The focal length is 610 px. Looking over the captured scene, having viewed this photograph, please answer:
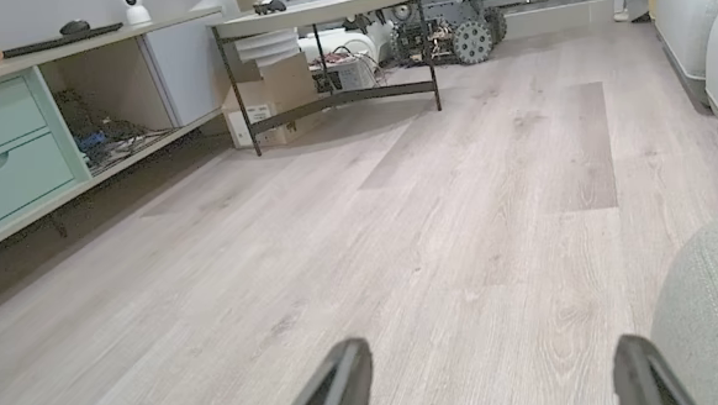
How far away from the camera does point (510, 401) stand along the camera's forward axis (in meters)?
0.823

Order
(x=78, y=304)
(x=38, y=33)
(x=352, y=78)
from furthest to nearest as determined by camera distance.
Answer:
(x=352, y=78)
(x=38, y=33)
(x=78, y=304)

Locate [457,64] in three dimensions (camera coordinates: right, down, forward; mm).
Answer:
(503, -692, 3168)

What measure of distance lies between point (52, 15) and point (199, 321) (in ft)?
4.882

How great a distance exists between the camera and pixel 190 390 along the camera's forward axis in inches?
43.02

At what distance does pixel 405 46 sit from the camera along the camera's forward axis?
3479 millimetres

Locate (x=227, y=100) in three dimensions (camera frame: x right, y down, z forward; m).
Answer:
(-0.476, -0.375, 2.524)

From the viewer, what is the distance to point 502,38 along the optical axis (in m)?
3.426

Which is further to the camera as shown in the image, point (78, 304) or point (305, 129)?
point (305, 129)

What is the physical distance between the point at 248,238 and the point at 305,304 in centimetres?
46.2

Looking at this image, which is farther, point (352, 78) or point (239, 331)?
point (352, 78)

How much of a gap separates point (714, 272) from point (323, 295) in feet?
3.066

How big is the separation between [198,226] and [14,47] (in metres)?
0.870

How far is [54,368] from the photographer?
1.321 metres

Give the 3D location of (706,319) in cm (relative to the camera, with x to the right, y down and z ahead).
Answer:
(23.0, 7.7, 37.2)

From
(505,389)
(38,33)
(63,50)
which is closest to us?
(505,389)

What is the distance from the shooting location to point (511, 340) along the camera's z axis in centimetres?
95.4

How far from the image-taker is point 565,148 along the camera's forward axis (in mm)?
1685

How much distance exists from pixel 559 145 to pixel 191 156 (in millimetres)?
1568

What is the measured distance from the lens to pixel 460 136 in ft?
6.714

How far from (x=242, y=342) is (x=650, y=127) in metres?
1.234

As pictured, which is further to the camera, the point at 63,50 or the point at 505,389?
the point at 63,50

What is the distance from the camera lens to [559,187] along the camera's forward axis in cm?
146.0
